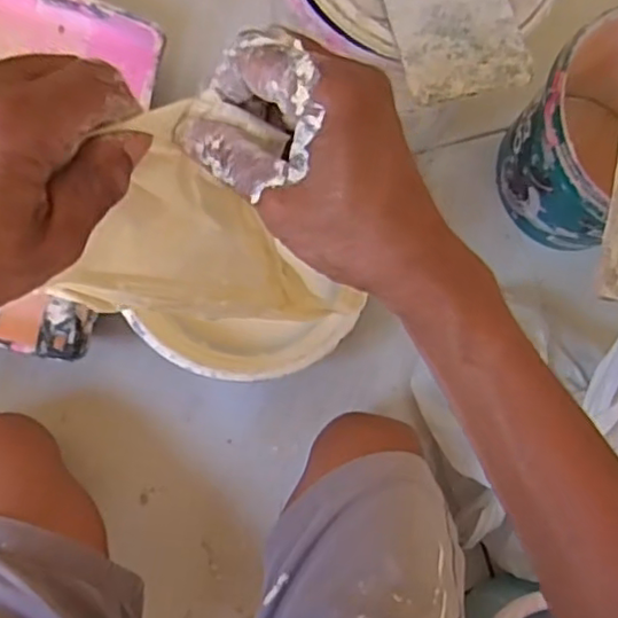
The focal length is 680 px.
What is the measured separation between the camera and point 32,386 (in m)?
0.59

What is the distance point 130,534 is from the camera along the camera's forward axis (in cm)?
59.9

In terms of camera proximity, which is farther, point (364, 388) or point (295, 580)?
point (364, 388)

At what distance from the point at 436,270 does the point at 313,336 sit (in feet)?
1.10

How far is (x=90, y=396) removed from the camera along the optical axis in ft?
1.97

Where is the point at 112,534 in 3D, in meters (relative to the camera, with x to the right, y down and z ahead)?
(-0.165, 0.195, 0.597)

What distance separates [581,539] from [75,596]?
0.35m

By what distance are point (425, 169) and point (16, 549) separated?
457mm

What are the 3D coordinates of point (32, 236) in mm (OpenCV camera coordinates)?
(-90, -23, 247)

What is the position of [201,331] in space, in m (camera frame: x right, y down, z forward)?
(-0.090, 0.022, 0.607)

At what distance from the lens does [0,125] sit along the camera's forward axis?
23.3cm

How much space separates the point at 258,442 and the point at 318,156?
40.1 centimetres

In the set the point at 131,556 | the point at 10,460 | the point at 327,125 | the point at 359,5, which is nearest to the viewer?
the point at 327,125

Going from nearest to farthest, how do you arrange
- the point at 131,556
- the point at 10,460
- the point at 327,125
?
the point at 327,125 → the point at 10,460 → the point at 131,556

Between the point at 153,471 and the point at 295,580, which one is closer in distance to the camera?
the point at 295,580

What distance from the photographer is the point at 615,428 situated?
17.98 inches

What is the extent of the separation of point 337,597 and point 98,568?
0.557 ft

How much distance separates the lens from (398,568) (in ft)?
1.48

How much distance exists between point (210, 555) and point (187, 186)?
1.308 feet

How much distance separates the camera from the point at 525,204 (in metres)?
0.60

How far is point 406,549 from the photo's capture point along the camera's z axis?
462 millimetres

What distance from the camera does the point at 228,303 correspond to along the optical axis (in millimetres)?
421
